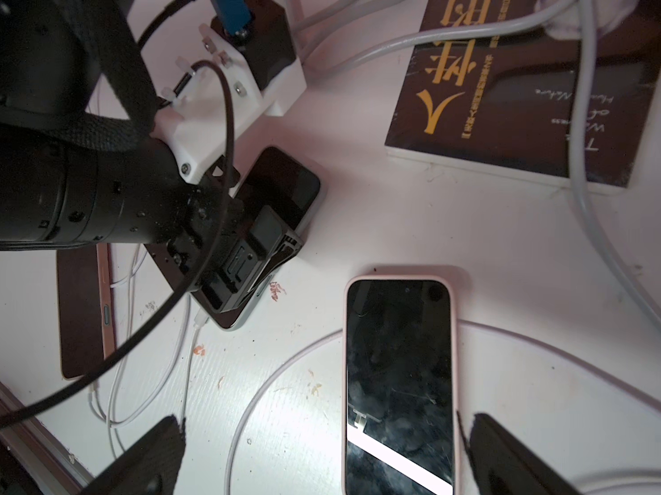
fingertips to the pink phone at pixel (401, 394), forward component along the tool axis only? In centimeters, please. In the pointing direction, the distance still to close between the jaws and the pink phone at pixel (401, 394) is 8.0 centimeters.
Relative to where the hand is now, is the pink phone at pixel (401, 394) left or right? To line up with the pink phone at pixel (401, 394), the gripper must shift right.
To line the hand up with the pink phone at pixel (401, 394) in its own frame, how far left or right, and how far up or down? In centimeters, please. Aligning the claw with the pink phone at pixel (401, 394) in gripper coordinates takes 5.3 centimeters to the right and 7.5 centimeters down.
